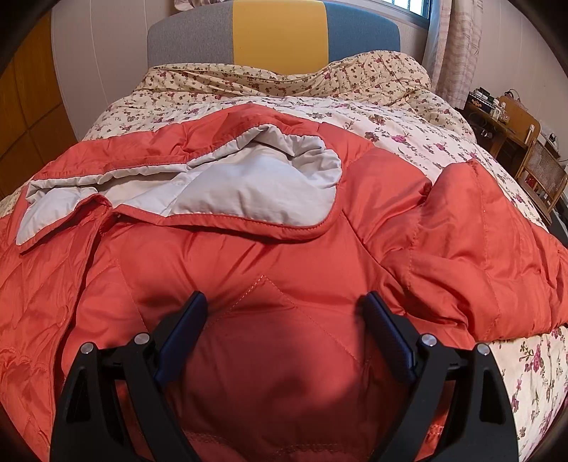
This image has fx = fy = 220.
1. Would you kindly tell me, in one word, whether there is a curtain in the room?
Yes
2. distance from camera to the large orange quilted jacket at (284, 249)?
about 11.4 cm
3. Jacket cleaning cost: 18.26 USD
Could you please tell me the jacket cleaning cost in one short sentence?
The jacket cleaning cost is 18.26 USD.
4. Depth reading at the surface at (351, 212)?
about 12.7 cm
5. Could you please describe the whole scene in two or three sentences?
A red puffy jacket with a pale lining is spread out on a bed covered in floral fabric. Behind it is a headboard with grey, yellow and blue sections, with a curtain and part of a window nearby and a cluttered wooden table to the right. Two black gripper fingers reach in from the bottom of the view.
